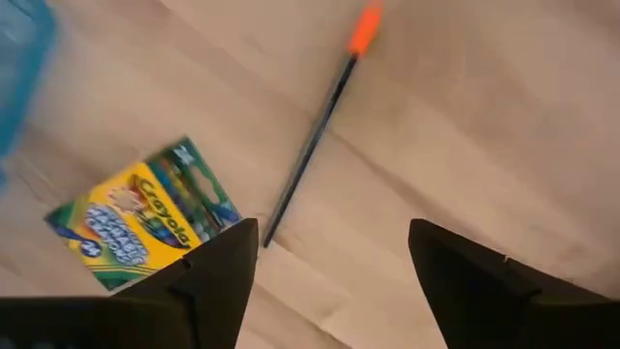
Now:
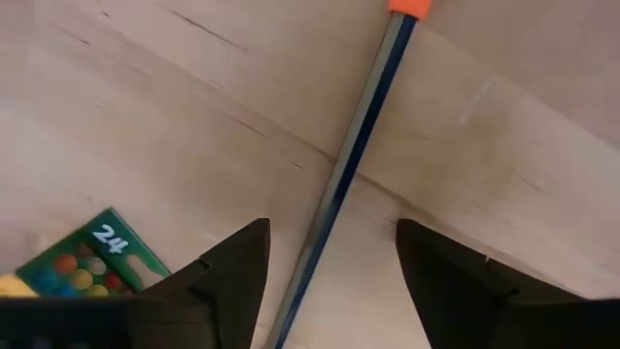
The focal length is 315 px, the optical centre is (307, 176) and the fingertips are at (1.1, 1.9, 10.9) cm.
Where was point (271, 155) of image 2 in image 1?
[283, 119]
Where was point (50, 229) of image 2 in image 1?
[147, 145]
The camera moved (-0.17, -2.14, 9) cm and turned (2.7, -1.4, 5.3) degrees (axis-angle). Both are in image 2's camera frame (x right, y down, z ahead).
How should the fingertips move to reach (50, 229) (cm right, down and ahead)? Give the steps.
In image 1: (147, 145)
Lens distortion: small
Corrected for the turn = (147, 145) rotated by (-2.7, 1.4, -5.3) degrees = (155, 175)
Parallax in x = 155 − 50 = 105 px
Pixels from centre = 155 − 307 = -152 px
Depth = (focal length × move right − pixels from centre × move ahead) ÷ parallax = (315 × (-0.17) − (-152) × 9) ÷ 105 = (-53.55 − (-1368)) ÷ 105 = 1314.45 ÷ 105 = 12.5 cm
Right of the camera = (x − centre x) × depth ÷ focal length = (50 − 307) × 12.5 ÷ 315 = -10.2 cm
Down from the camera = (y − centre y) × depth ÷ focal length = (229 − 176) × 12.5 ÷ 315 = 2.1 cm
From the fingertips = (right, down, depth) − fingertips = (-10.2, 2.1, 12.5) − (1.1, 1.9, 10.9) = (-11.3, 0.2, 1.6) cm
Between the fingers? no
